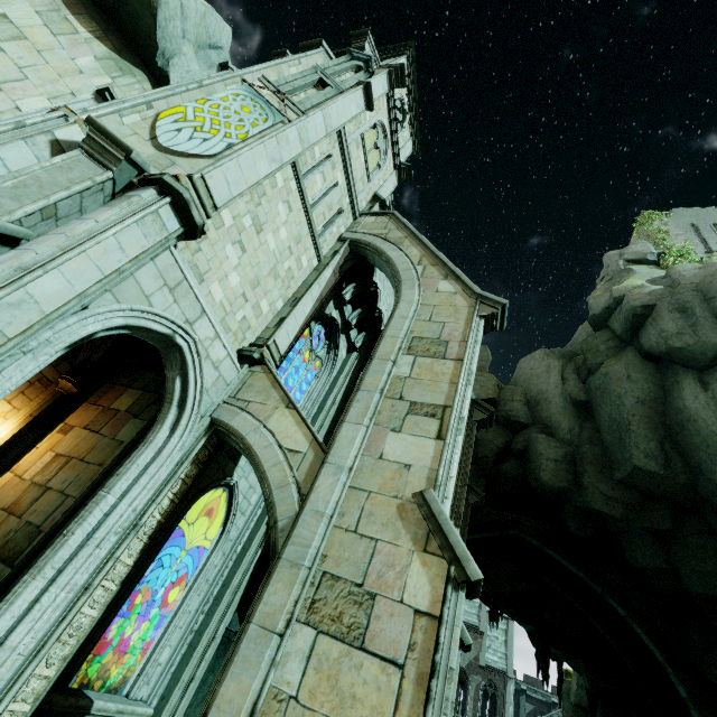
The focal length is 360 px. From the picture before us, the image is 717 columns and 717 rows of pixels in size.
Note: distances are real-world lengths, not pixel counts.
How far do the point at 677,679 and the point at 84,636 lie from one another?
61.6ft

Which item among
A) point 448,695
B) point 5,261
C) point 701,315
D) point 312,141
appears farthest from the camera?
point 701,315

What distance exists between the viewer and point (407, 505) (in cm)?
569

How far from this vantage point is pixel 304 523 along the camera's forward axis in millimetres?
5691

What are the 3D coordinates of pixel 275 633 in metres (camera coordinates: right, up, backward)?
(-1.09, -3.60, -4.69)

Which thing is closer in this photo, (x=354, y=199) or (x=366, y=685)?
(x=366, y=685)

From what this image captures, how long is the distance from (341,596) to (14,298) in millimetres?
5713

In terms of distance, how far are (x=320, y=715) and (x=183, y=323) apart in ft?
20.9

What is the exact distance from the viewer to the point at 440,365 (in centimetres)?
780

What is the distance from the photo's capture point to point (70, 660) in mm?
5961

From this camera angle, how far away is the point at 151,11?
431 inches

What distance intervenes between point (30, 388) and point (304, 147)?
32.5 feet

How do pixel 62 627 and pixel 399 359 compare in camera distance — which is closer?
pixel 62 627

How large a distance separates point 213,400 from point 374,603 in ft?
17.4

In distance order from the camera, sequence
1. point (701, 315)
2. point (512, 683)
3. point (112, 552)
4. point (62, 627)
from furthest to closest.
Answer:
point (512, 683) > point (701, 315) > point (112, 552) > point (62, 627)

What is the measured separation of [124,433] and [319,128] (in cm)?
1005

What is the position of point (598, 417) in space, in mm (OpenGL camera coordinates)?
(10688, -2616, -15945)

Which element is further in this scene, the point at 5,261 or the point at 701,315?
the point at 701,315

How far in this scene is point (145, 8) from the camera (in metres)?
10.9

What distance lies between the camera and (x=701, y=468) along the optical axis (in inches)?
462

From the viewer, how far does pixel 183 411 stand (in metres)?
7.36

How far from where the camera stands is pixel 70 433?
9414mm

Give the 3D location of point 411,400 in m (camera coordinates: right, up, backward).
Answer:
(1.07, -0.85, -7.24)
